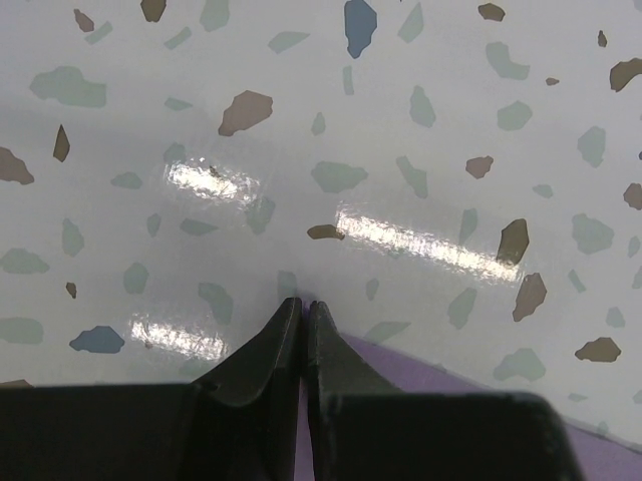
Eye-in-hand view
Question: Can you tell how far the surface at (510, 389) is from the camera?
Answer: Roughly 6.3 inches from the viewpoint.

Question: Pick the farther one: the surface at (335, 376) or the surface at (327, 35).
Answer: Farther: the surface at (327, 35)

Question: Give the depth of the surface at (400, 53) relative to the camera.
Answer: Around 5.8 inches.

Question: what depth is the surface at (546, 79) at
Answer: I'd estimate 5.9 inches.

Question: Depth reading at the surface at (185, 30)?
Answer: The depth is 5.5 inches.

